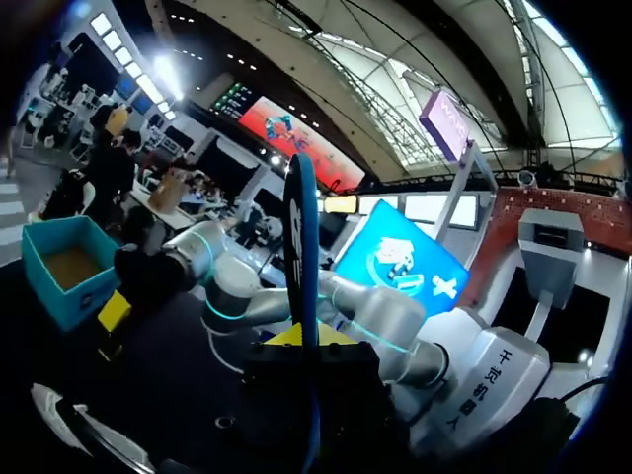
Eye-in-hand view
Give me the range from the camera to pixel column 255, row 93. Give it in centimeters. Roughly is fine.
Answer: about 572 cm
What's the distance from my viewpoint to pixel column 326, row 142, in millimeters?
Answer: about 6580 mm
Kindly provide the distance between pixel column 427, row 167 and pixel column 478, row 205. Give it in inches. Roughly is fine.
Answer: about 127 in
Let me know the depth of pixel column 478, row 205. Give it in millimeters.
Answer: about 2192 mm
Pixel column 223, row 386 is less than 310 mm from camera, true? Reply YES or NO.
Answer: NO
